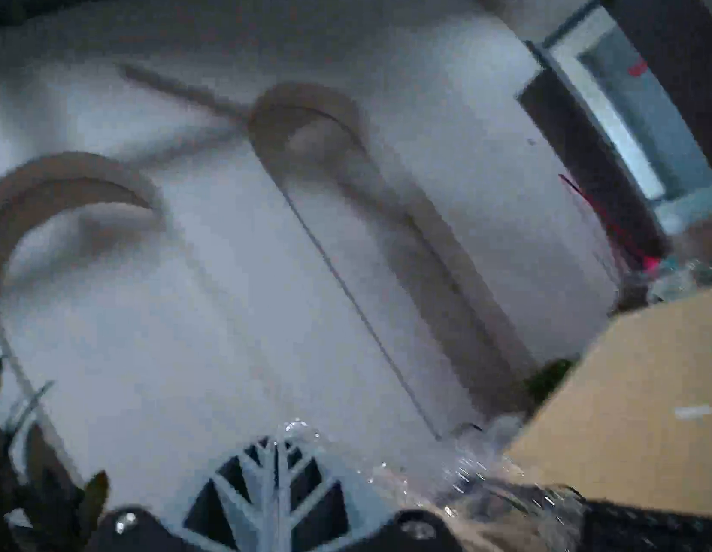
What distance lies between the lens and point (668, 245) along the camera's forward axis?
136.06 inches

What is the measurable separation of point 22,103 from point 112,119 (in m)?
0.390

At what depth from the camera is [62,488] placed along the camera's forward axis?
108.0 centimetres

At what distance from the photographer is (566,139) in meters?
3.753

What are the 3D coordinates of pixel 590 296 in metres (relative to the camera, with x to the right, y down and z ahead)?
(1.544, 0.116, 2.801)

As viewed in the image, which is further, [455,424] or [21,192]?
[455,424]

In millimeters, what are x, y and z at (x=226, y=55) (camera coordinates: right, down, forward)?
(-633, -1144, 2072)

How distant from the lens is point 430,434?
1.832 m

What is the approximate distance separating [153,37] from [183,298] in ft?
4.331

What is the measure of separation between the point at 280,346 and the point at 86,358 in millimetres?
772

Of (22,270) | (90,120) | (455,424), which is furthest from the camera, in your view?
(455,424)

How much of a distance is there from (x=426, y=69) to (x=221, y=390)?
94.44 inches

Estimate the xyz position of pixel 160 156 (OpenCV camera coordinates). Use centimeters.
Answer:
(-81.1, -52.3, 168.9)

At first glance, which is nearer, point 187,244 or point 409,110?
point 187,244

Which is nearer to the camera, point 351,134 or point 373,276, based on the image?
point 373,276

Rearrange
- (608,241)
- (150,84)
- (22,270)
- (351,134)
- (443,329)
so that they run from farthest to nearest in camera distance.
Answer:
(608,241)
(351,134)
(443,329)
(150,84)
(22,270)

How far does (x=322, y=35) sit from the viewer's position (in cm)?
247.3

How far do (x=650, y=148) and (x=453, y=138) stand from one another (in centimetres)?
414.1

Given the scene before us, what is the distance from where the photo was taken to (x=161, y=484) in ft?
4.600

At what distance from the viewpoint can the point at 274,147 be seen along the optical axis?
2.229 metres

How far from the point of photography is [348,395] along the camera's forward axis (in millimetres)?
1710

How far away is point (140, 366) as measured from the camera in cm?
151.7

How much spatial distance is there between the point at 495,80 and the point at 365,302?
2.539 meters
